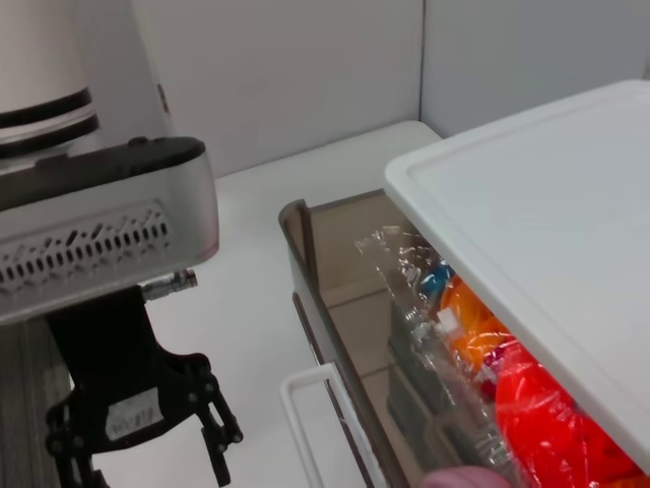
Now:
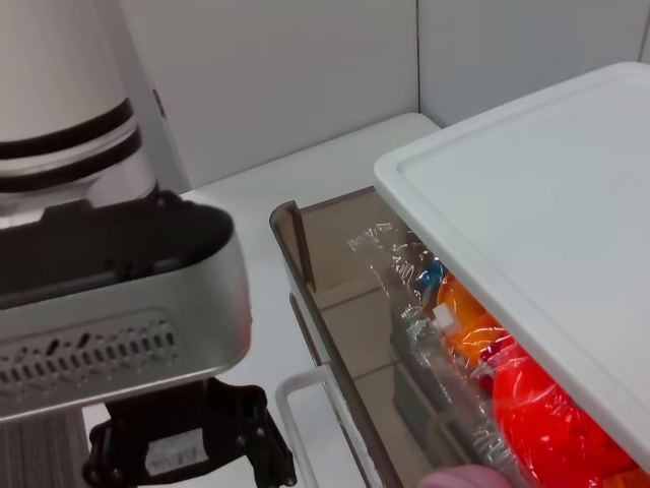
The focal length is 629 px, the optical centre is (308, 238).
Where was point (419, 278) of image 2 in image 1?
[425, 281]
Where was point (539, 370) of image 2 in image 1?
[544, 375]
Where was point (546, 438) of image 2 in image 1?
[548, 443]
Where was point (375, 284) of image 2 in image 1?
[378, 286]
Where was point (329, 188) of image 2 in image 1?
[329, 191]
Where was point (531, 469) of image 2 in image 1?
[533, 472]
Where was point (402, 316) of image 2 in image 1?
[407, 318]
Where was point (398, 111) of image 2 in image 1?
[400, 118]
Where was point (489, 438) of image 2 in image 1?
[491, 441]
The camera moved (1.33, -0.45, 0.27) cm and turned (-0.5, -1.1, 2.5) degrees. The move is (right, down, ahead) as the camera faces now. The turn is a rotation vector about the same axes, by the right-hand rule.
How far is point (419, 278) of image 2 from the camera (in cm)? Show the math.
Same point in image 1: (425, 281)
Lens distortion: small
With the camera's turn undone = (425, 281) rotated by (0.5, 1.1, -2.5) degrees = (439, 270)
Parallax in x = 439 - 419 = 20 px
Pixels from centre = 439 - 308 = 131 px
Depth = (focal length * move right - pixels from centre * move ahead) / parallax = (629 * 1.33 - 131 * 0.27) / 20 = (836.57 - 35.37) / 20 = 801.2 / 20 = 40.1 cm
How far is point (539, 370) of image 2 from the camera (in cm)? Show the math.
Same point in image 1: (544, 375)
Lens distortion: small
With the camera's turn undone = (544, 375) rotated by (0.5, 1.1, -2.5) degrees = (563, 360)
Parallax in x = 563 - 539 = 24 px
Pixels from centre = 563 - 308 = 255 px
Depth = (focal length * move right - pixels from centre * move ahead) / parallax = (629 * 1.33 - 255 * 0.27) / 24 = (836.57 - 68.85) / 24 = 767.72 / 24 = 32.0 cm
